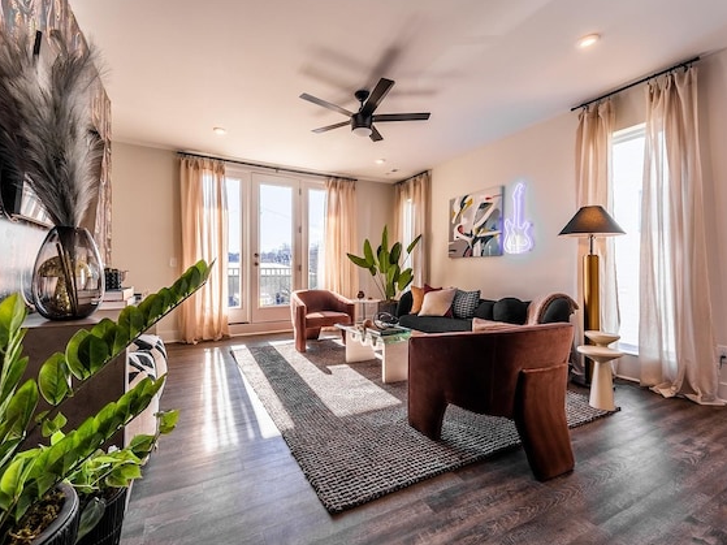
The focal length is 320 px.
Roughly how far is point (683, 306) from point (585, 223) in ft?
3.09

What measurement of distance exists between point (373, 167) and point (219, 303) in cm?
303

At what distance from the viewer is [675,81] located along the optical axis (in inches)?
103

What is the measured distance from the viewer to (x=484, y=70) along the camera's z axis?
2623mm

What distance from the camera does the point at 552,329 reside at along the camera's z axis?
5.26 ft

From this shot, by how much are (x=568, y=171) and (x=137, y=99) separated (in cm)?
424

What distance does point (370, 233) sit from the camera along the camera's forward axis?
18.9 ft

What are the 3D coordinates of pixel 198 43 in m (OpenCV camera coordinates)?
(-1.16, -1.60, 2.21)

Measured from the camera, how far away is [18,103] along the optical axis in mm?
1003

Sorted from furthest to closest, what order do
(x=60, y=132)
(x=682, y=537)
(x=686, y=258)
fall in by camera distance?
1. (x=686, y=258)
2. (x=682, y=537)
3. (x=60, y=132)

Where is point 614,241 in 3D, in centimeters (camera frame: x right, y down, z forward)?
(225, -28, 303)

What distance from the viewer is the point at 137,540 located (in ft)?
3.76

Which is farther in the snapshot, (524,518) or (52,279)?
(524,518)

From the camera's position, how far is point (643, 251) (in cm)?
279

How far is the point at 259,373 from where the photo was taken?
9.66 feet

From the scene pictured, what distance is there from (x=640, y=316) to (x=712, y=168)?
3.97 feet

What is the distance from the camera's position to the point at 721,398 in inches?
98.1

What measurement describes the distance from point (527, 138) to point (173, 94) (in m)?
3.68

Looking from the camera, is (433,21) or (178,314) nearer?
(433,21)

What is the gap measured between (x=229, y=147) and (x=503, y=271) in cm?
377

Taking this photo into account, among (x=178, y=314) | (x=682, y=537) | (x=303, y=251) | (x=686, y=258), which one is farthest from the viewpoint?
(x=303, y=251)

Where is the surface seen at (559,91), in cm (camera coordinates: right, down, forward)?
(175, -162, 299)

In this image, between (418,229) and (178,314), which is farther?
(418,229)
